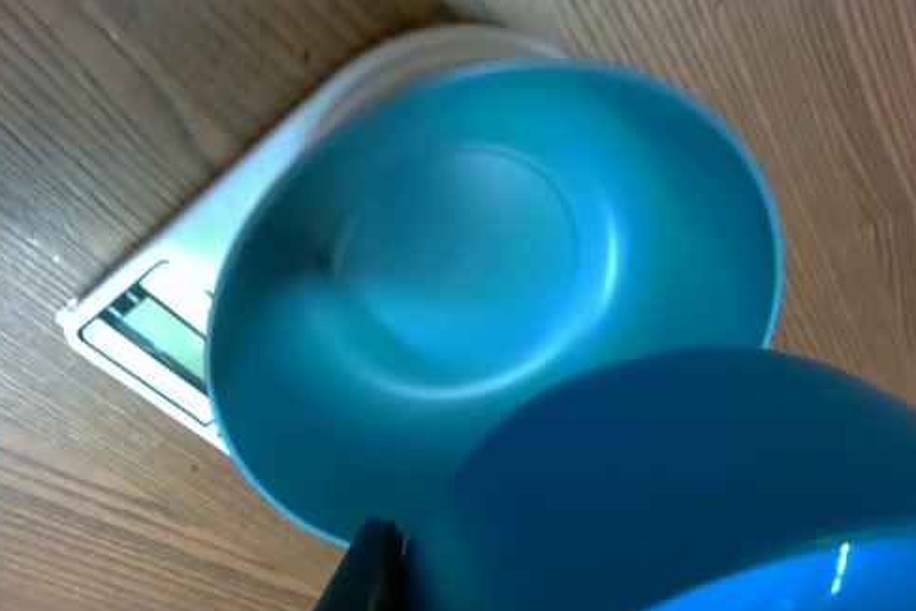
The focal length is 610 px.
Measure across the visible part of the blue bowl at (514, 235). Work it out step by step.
Physical span ~ 15.2 cm
Edges: (215, 411), (735, 139)
Span in the image = sqrt((735 - 215)**2 + (411 - 139)**2) = 587 px
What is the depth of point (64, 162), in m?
0.22
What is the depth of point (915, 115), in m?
0.28
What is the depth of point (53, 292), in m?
0.24
